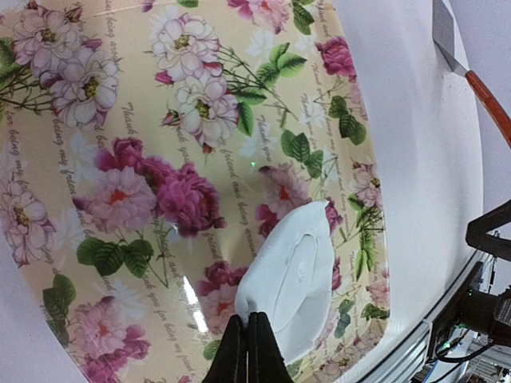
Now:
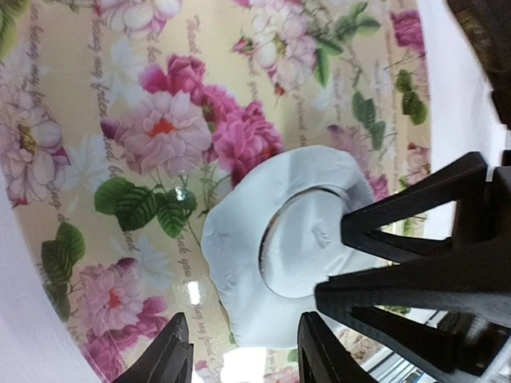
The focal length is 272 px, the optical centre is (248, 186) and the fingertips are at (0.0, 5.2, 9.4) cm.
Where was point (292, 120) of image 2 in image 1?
[223, 171]
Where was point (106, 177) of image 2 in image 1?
[83, 238]
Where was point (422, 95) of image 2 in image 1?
[358, 116]
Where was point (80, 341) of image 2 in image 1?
[79, 363]
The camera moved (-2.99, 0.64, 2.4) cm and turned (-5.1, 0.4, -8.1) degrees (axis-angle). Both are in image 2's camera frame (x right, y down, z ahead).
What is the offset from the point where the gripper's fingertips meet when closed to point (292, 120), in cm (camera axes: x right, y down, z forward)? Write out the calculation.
Match in image 1: (223, 171)
Lens distortion: small
With the camera's turn undone = (223, 171) rotated by (5.1, -0.4, 8.1) degrees = (225, 143)
Shift in x = 225 - 292 = -67 px
Pixels from centre = 225 - 248 = -23 px
Depth = (focal length · move right - pixels from centre · move ahead) / shift = (272 · (-2.99) - (-23) · 2.4) / (-67) = (-813.28 - (-55.2)) / (-67) = -758.08 / (-67) = 11.3 cm
Right of the camera = (x - centre x) · depth / focal length = (292 - 248) · 11.3 / 272 = 1.8 cm
Down from the camera = (y - centre y) · depth / focal length = (120 - 186) · 11.3 / 272 = -2.7 cm
From the fingertips = (right, down, depth) - fingertips = (1.8, -2.7, 11.3) - (0.0, 5.2, 9.4) = (1.8, -7.9, 1.9) cm
Between the fingers? no
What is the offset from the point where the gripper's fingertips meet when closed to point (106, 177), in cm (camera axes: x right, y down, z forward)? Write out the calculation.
Match in image 1: (83, 238)
Lens distortion: too large to triangulate
Depth by eye ≈ 8.4 cm
Right of the camera ≈ -4.8 cm
Down from the camera ≈ -0.3 cm
From the fingertips = (right, down, depth) - fingertips = (-4.8, -0.3, 8.4) - (0.0, 5.2, 9.4) = (-4.8, -5.5, -1.0) cm
Between the fingers? no
